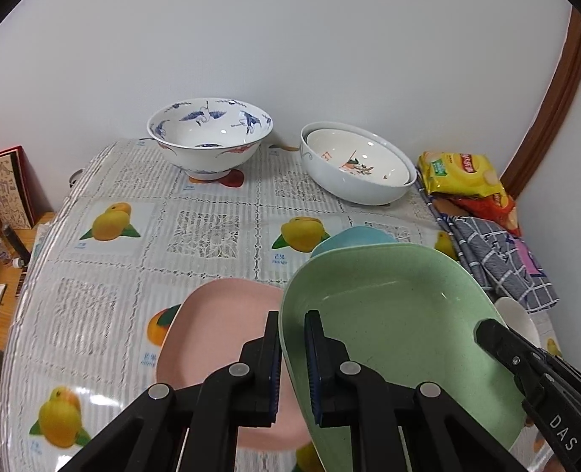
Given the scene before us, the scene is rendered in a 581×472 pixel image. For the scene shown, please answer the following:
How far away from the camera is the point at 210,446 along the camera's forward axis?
43 mm

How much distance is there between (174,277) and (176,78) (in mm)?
340

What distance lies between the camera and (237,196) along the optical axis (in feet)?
1.16

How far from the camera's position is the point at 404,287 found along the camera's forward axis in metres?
0.16

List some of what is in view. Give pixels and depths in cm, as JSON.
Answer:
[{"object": "large white bowl", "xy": [358, 168], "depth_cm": 45.0}, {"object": "blue-patterned bowl", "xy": [211, 141], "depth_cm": 40.5}, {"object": "green plate", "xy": [398, 323], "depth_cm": 14.9}, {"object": "pink plate", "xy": [220, 318], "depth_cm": 22.3}]

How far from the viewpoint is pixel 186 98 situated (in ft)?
1.27

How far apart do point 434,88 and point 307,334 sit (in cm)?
53.3

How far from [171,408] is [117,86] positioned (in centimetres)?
50.6

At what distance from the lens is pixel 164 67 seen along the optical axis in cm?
33.6

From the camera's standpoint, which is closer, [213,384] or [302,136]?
[213,384]

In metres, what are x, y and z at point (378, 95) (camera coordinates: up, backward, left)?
(0.267, -0.419, -0.163)

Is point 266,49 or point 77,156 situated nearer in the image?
point 266,49

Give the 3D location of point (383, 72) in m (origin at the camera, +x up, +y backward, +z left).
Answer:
(0.300, -0.384, -0.167)

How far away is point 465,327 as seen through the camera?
0.14 m

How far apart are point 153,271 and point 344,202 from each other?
286mm

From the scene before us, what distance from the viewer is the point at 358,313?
14.9cm

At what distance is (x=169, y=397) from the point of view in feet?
0.20

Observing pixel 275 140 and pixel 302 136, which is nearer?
pixel 302 136
